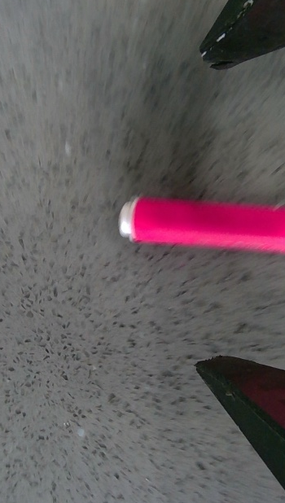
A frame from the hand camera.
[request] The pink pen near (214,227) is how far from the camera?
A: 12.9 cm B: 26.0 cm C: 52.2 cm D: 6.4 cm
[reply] A
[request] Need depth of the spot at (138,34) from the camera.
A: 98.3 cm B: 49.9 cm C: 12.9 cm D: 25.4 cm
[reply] C
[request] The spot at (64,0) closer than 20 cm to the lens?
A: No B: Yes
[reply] B
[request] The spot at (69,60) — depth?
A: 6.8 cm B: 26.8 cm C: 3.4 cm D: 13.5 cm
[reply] D
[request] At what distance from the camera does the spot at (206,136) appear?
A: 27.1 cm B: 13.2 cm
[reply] B
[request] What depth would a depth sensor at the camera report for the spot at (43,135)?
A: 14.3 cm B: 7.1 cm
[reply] A
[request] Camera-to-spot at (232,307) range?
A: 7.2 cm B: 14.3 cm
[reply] B
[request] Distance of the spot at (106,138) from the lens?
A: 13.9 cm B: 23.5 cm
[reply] A
